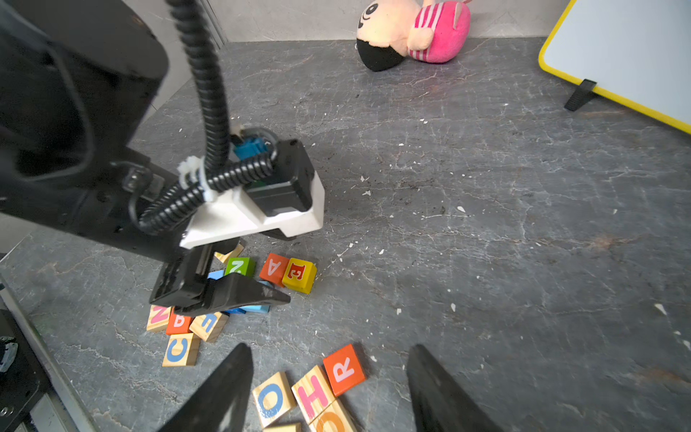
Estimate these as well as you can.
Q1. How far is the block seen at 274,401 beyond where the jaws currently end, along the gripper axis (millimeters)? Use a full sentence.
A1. Along the tool axis, the block seen at 274,401 sits beyond the tool tip by 61 millimeters.

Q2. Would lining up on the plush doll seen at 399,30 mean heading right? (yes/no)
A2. Yes

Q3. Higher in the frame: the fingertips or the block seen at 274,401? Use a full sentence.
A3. In the frame, the fingertips appear higher than the block seen at 274,401.

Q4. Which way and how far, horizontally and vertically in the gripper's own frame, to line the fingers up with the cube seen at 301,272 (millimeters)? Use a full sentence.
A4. In the gripper's frame, pointing the fingers straight at the cube seen at 301,272 calls for a shift of 37 millimeters left and 83 millimeters down.

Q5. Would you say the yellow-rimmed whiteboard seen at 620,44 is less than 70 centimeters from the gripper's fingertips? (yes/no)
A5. Yes

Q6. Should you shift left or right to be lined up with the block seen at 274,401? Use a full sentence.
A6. The side of the gripper that the block seen at 274,401 is on is the left.

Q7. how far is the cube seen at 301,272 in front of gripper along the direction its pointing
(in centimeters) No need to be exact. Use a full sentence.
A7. The forward offset of the cube seen at 301,272 from the gripper's fingertips along the gripper's axis is 15 centimeters.

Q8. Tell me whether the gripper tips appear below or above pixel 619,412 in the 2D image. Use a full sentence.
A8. The gripper tips appear above pixel 619,412 in the 2D image.

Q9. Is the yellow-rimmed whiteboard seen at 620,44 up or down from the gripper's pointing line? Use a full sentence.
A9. To aim directly at the yellow-rimmed whiteboard seen at 620,44, the end effector must shift, in its own frame, up.

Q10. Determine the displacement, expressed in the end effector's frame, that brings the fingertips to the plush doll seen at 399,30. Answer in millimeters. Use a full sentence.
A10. Measured from the fingertips in gripper coordinates, the plush doll seen at 399,30 lies 101 millimeters right, 162 millimeters up and 400 millimeters forward.

